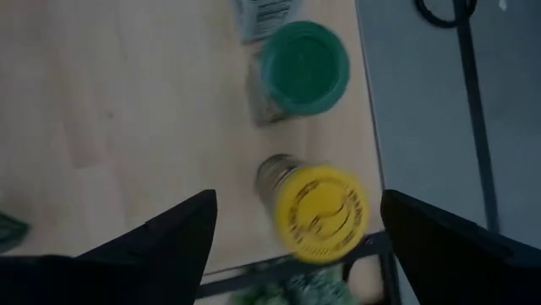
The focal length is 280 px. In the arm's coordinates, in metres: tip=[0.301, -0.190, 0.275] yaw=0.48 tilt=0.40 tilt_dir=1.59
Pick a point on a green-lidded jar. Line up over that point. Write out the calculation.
Green-lidded jar: at (302, 69)
Spot straight below the gripper: (284, 191)
Offset right in the picture ~ 0.007 m
Offset up in the picture ~ 0.058 m
Picture right, in the arm's axes = (cos(yaw), sin(yaw)) = (cos(0.48), sin(0.48)) = (0.887, 0.462)
Picture up, in the arm's axes = (-sin(yaw), cos(yaw)) = (-0.462, 0.887)
Move = offset right * picture right + offset up * picture up = 0.007 * (0.887, 0.462) + 0.058 * (-0.462, 0.887) = (-0.021, 0.055) m
Target = tip + move = (0.301, -0.190) + (-0.021, 0.055) = (0.280, -0.135) m
Distance to move = sqrt((-0.021)**2 + 0.055**2) = 0.059 m
Lined up before the move (within 0.02 m)? 0.059 >= 0.02, so no
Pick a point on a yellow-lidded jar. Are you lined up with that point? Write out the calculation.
Yellow-lidded jar: at (321, 211)
Spot straight below the gripper: (284, 191)
Offset right in the picture ~ 0.018 m
Offset up in the picture ~ -0.011 m
Picture right, in the arm's axes = (cos(yaw), sin(yaw)) = (cos(0.48), sin(0.48)) = (0.887, 0.462)
Picture up, in the arm's axes = (-sin(yaw), cos(yaw)) = (-0.462, 0.887)
Move = offset right * picture right + offset up * picture up = 0.018 * (0.887, 0.462) + (-0.011) * (-0.462, 0.887) = (0.021, -0.001) m
Target = tip + move = (0.301, -0.190) + (0.021, -0.001) = (0.322, -0.191) m
Distance to move = sqrt(0.021**2 + (-0.001)**2) = 0.021 m
Lined up (within 0.02 m)? 0.021 >= 0.02, so no
